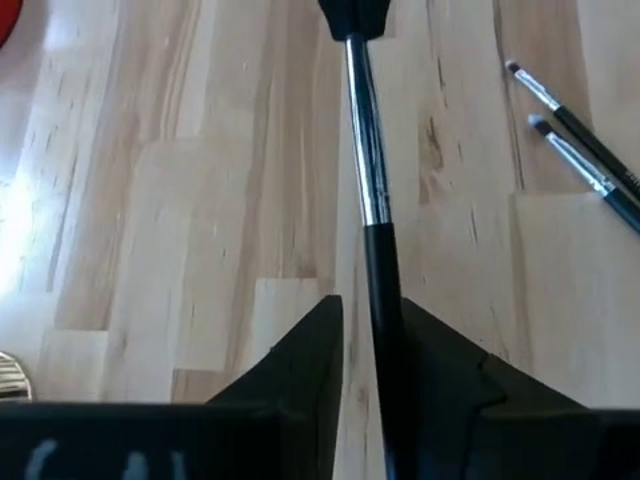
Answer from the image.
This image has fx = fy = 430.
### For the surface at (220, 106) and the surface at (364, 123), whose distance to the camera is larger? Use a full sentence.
Ranking the surface at (220, 106) and the surface at (364, 123) by depth, the farther comes out as the surface at (220, 106).

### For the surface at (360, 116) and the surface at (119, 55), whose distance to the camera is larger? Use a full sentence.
Ranking the surface at (360, 116) and the surface at (119, 55) by depth, the farther comes out as the surface at (119, 55).

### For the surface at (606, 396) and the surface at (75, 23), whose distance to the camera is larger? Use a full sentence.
Ranking the surface at (606, 396) and the surface at (75, 23) by depth, the farther comes out as the surface at (75, 23).

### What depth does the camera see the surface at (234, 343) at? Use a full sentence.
The depth of the surface at (234, 343) is 23.1 centimeters.

